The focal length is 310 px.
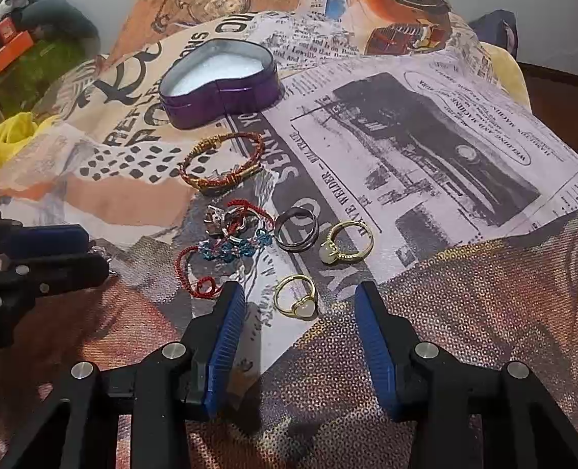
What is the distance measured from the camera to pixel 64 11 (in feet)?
3.214

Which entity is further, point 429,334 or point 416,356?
point 429,334

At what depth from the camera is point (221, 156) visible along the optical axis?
20.5 cm

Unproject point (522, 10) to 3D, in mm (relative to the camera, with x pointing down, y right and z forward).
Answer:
(-1083, 1159, 922)

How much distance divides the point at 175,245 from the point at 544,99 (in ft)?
5.926

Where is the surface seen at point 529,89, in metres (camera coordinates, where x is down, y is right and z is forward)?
(-0.737, 1.265, 1.159)

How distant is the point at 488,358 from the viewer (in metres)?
0.093

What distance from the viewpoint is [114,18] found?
46.42 inches

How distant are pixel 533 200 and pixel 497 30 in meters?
1.336

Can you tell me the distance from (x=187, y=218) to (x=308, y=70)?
0.189 metres

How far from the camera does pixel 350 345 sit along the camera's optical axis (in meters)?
0.110

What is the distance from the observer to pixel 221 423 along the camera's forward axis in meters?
0.096

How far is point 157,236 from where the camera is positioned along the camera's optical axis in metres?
0.167

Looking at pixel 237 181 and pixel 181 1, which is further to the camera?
pixel 181 1

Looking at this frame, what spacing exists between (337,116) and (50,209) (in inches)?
8.36

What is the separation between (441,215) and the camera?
0.137 m

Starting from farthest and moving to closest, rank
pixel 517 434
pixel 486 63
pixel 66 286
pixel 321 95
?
pixel 486 63 > pixel 321 95 > pixel 66 286 > pixel 517 434

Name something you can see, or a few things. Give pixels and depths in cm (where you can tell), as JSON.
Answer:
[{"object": "open purple heart-shaped tin", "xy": [219, 86], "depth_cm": 22.3}, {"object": "dark ring", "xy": [297, 227]}, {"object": "printed cloth", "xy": [484, 285], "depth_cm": 11.1}]
